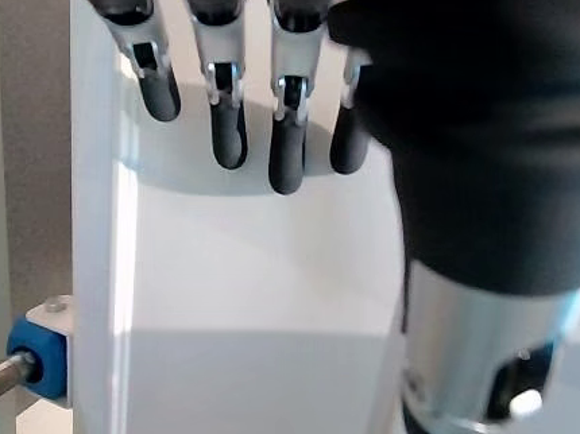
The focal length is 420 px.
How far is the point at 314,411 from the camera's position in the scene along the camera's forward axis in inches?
7.25

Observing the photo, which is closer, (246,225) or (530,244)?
(530,244)

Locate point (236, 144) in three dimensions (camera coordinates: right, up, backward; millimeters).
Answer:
(-22, 29, -175)

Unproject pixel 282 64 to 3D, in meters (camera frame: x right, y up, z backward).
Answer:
(-0.003, 0.050, -0.145)

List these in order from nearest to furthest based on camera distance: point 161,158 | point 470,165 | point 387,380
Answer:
point 470,165, point 387,380, point 161,158

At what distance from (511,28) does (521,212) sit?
0.068 ft

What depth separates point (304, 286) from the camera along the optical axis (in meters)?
0.180

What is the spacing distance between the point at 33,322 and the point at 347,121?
255 millimetres

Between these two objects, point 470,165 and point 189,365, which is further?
point 189,365

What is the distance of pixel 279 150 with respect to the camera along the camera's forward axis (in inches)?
6.56

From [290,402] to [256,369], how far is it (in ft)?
0.071

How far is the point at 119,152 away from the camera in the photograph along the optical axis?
19.5cm

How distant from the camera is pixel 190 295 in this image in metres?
0.196

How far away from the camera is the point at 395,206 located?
0.165m

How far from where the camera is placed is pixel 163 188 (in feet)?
0.633

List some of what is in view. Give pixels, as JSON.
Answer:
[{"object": "blue-and-white bearing block", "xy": [45, 349]}]

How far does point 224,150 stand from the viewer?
0.176 m

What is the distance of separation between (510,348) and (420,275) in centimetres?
1.7
